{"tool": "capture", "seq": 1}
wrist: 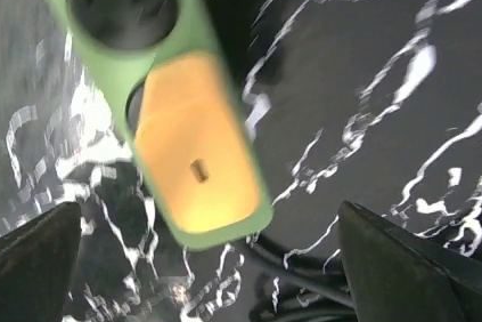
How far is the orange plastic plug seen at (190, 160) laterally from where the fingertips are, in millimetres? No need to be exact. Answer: Estimate: 5mm to the left.
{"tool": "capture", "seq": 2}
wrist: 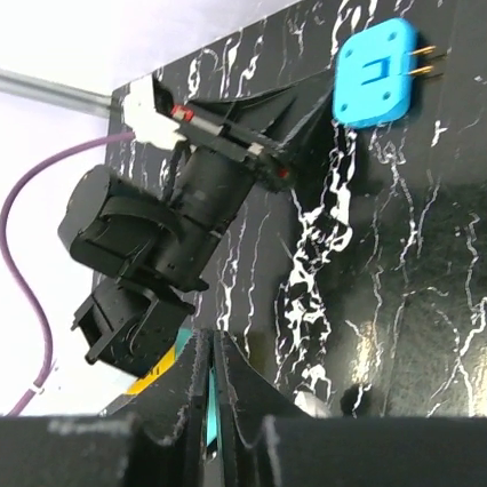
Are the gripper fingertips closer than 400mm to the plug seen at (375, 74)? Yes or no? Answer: Yes.
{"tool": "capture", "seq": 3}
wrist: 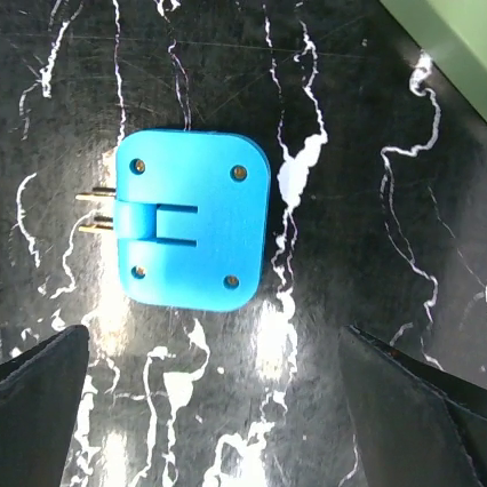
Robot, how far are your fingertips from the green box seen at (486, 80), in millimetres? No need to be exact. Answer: 112mm away.
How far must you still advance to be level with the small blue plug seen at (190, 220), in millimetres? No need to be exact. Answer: 38mm forward.
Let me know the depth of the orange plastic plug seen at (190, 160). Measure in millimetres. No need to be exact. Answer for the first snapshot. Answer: It's roughly 128mm from the lens.
